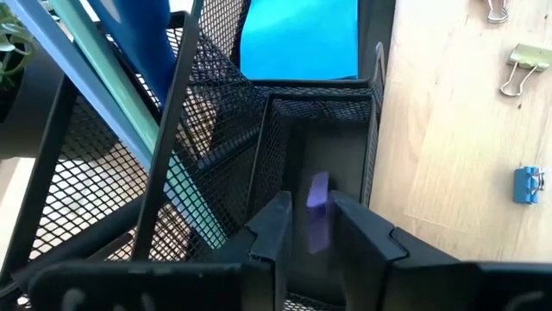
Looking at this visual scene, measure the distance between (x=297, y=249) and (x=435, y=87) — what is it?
11.4 centimetres

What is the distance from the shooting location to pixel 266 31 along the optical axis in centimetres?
18.2

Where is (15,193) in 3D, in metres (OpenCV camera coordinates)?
(-0.240, 0.032, 0.252)

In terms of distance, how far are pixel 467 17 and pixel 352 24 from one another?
0.06 meters

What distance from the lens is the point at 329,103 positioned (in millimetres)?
138

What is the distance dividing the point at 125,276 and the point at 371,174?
121 mm

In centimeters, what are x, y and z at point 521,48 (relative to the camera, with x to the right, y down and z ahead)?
(11.8, -5.3, 13.5)

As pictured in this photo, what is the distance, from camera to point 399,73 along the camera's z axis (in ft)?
0.51

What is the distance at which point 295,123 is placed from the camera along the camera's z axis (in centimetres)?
17.1

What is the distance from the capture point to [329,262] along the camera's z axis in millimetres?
145

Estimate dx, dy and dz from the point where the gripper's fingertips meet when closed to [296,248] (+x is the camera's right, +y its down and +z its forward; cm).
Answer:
(0.0, 3.0, 4.3)

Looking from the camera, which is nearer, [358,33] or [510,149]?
[510,149]

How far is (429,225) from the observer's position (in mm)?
134

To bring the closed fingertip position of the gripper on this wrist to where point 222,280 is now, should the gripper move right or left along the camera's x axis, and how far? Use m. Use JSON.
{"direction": "left", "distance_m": 0.017}

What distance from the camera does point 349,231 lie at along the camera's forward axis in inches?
2.96

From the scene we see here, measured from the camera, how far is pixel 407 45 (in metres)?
0.16

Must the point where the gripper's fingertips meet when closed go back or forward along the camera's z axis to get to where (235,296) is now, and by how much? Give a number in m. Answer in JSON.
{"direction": "back", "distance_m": 0.074}

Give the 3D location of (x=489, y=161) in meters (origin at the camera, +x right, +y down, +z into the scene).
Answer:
(0.100, 0.002, 0.131)

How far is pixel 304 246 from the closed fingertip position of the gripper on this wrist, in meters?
0.05

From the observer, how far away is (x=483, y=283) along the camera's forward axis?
3.5cm

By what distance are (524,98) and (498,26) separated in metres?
0.04

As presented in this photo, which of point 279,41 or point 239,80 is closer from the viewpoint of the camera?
point 239,80

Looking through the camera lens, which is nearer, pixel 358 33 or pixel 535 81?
pixel 535 81

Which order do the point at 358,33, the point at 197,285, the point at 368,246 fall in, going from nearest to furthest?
1. the point at 197,285
2. the point at 368,246
3. the point at 358,33

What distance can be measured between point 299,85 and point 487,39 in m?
0.10

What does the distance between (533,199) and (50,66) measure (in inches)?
10.71

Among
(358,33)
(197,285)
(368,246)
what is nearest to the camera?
(197,285)
